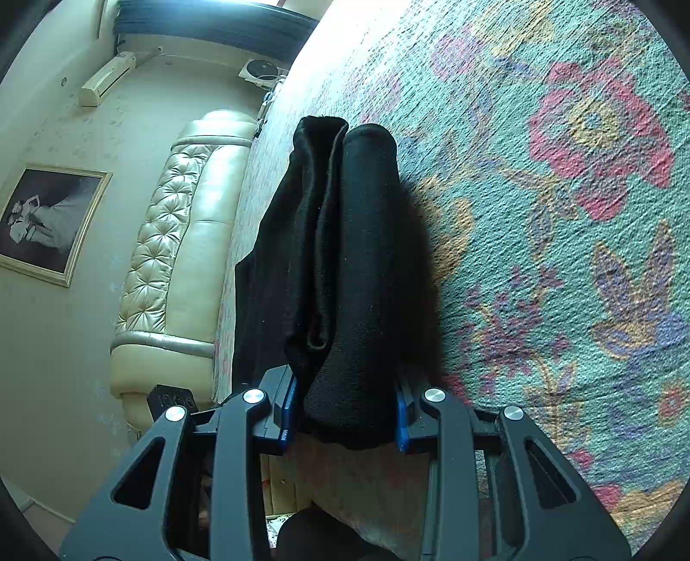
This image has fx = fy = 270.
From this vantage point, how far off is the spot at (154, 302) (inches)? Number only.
41.1
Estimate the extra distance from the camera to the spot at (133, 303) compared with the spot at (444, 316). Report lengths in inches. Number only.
35.0
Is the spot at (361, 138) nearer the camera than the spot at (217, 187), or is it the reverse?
spot at (361, 138)
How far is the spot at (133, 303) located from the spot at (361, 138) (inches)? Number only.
55.6
